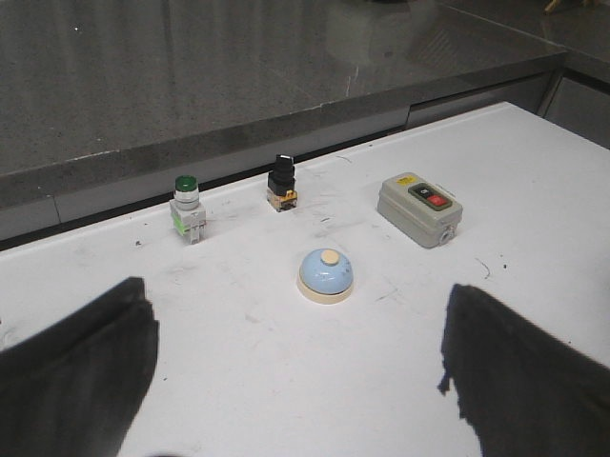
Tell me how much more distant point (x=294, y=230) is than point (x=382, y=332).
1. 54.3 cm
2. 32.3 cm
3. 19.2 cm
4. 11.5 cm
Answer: 4. 11.5 cm
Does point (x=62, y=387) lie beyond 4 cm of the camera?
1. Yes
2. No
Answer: 1. Yes
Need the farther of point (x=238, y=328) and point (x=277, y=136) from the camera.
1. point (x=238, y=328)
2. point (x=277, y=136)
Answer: 2. point (x=277, y=136)
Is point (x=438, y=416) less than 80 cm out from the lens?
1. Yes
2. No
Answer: 1. Yes
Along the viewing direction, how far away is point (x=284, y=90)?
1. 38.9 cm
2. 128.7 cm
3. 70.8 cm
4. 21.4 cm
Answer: 3. 70.8 cm
